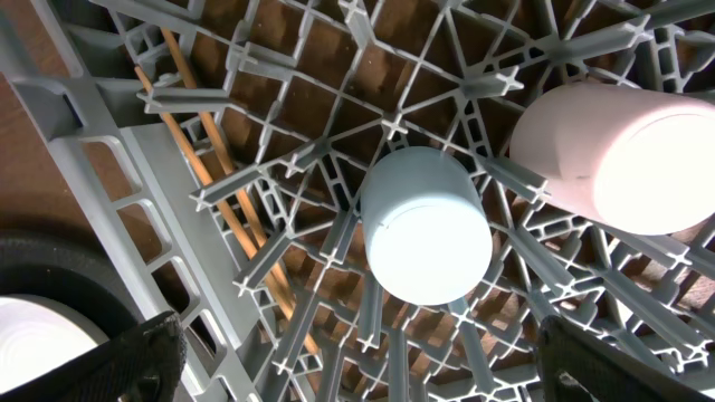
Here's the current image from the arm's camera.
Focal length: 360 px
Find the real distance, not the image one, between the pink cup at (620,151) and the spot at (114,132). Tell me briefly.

Roughly 25.8 centimeters.

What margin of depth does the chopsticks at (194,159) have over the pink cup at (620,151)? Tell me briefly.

By about 10.9 centimeters.

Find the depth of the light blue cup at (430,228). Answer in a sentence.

It's about 16.2 centimeters away.

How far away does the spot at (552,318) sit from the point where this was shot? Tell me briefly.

Roughly 9.0 centimeters from the viewpoint.

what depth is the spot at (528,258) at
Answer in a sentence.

It's about 21.8 centimeters away.

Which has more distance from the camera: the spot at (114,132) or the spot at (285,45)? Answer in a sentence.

It would be the spot at (285,45).

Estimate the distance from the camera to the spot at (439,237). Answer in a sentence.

That's 16.2 centimeters.

